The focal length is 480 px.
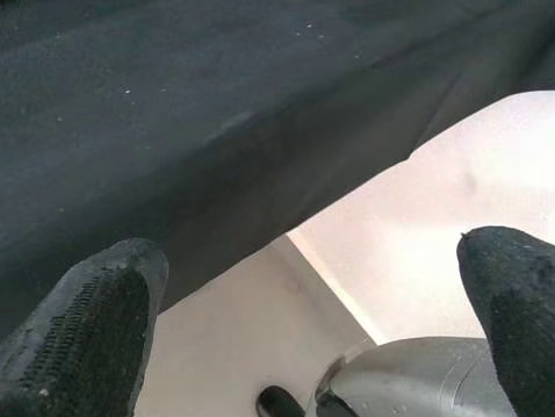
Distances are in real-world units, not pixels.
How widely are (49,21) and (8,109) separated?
5.5cm

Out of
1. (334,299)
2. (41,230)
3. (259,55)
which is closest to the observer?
(41,230)

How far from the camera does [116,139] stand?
0.621 feet

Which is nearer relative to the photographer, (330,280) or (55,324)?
(55,324)

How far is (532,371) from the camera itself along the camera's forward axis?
0.245 feet

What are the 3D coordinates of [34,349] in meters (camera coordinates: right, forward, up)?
(-0.033, 0.064, -0.019)

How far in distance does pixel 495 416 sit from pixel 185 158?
27.5 centimetres

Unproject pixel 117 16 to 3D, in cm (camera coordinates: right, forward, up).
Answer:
(-7.6, 22.6, 9.1)

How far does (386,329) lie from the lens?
2.929ft

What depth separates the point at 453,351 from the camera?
1.264ft

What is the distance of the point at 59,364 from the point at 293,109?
0.568ft

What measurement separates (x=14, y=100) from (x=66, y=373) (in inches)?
6.48

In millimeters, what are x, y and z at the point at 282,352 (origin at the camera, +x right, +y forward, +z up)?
(11, 870, -263)

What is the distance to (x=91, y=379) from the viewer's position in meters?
0.067

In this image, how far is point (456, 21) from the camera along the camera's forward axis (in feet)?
0.894

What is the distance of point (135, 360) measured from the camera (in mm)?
82

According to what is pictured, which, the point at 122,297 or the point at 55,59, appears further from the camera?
the point at 55,59

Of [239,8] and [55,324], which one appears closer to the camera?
[55,324]

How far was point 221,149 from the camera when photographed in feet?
0.666

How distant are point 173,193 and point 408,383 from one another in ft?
1.000

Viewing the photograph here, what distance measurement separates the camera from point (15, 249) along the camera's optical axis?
165 mm

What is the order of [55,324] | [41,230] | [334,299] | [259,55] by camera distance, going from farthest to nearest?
[334,299]
[259,55]
[41,230]
[55,324]

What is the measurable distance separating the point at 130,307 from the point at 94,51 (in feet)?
0.549
